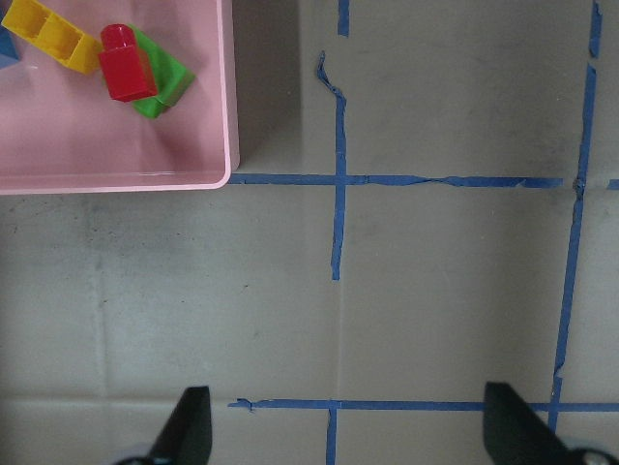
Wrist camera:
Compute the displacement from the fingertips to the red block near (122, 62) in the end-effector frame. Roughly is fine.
Looks like 167 mm to the left, 173 mm up and 227 mm forward.

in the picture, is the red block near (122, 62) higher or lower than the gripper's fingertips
In the picture, the red block near (122, 62) appears higher than the gripper's fingertips.

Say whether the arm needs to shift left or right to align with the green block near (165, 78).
Left, that's it.

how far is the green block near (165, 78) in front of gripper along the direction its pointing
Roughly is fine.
The green block near (165, 78): 258 mm.

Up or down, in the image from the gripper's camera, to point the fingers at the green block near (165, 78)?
Up, in the camera frame.

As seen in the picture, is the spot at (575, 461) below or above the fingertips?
The spot at (575, 461) appears below the fingertips in the picture.

